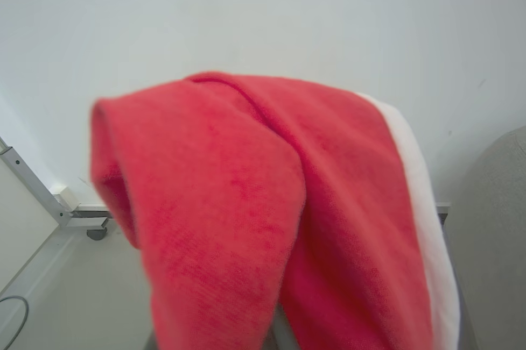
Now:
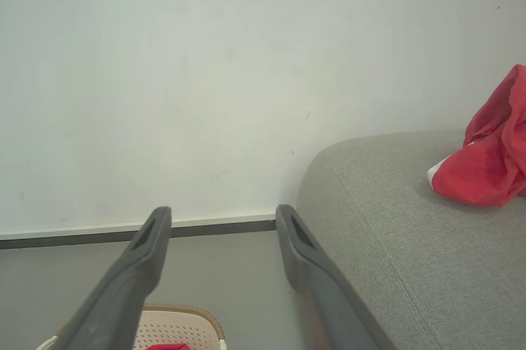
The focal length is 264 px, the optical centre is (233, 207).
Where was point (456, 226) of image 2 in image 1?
out of view
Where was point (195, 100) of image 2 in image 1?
[326, 69]
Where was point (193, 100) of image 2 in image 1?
[323, 69]
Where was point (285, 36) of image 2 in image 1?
out of view
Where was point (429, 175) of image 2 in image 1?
out of view
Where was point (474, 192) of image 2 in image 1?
out of view
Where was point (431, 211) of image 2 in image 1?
out of view
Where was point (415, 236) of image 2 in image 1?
out of view
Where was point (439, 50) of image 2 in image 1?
out of view
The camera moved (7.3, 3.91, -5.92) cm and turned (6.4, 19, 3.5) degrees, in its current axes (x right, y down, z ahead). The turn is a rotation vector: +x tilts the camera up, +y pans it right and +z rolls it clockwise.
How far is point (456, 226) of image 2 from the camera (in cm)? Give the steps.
In image 1: out of view, so can't triangulate
Estimated depth ~ 29.6 cm
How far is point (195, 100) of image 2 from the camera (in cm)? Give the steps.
In image 1: (326, 69)
Lens distortion: small
Without the rotation = (326, 69) rotated by (-6.4, -19, -3.5) degrees = (226, 108)
Shift in x = 226 - 195 = 31 px
Pixels from centre = 226 - 233 = -7 px
Depth = (focal length * move right - pixels from centre * move ahead) / shift = (264 * 7.3 - (-7) * (-5.92)) / 31 = (1927.2 - 41.44) / 31 = 1885.76 / 31 = 60.8 cm
